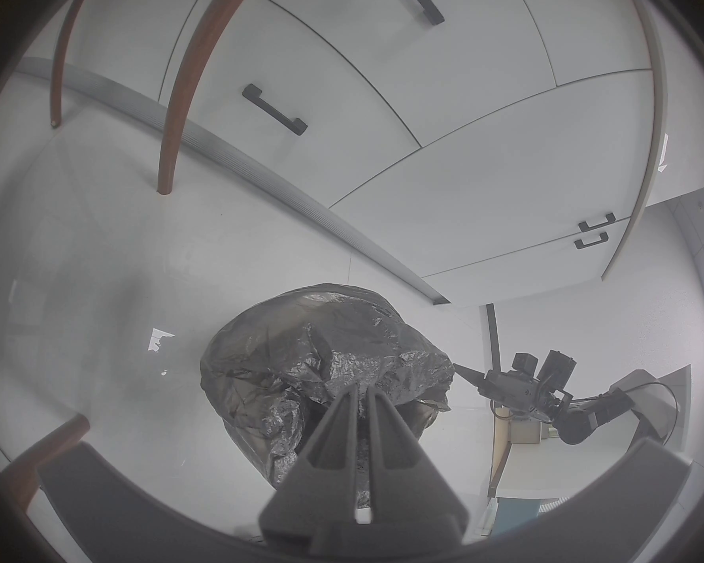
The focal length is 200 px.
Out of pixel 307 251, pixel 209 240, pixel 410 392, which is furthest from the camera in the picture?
pixel 307 251

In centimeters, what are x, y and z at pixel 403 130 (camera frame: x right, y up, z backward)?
(7.1, 21.4, -24.6)

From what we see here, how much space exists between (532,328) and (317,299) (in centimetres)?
261.2

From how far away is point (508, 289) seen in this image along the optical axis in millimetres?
663

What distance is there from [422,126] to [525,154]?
0.176 metres

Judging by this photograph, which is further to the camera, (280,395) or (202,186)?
(202,186)

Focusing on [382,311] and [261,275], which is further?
[261,275]

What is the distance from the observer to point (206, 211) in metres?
0.332

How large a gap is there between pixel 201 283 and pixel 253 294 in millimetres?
96

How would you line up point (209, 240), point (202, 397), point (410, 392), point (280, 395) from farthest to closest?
point (209, 240)
point (202, 397)
point (410, 392)
point (280, 395)

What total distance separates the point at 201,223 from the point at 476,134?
1.564ft

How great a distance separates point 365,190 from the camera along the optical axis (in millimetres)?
359

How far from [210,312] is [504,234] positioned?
2.063ft

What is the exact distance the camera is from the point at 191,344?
0.884 feet

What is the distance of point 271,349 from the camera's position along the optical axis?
0.467 ft

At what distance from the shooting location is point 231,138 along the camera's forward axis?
265mm

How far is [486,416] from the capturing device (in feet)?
4.618

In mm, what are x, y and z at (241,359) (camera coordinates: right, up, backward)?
(-86, -60, -142)

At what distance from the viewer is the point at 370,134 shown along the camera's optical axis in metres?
0.257

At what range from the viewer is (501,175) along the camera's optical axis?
0.897 ft

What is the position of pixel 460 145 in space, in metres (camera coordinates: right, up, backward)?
(0.159, 0.204, -0.248)

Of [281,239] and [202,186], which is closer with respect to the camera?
[202,186]

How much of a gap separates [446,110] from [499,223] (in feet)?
0.920
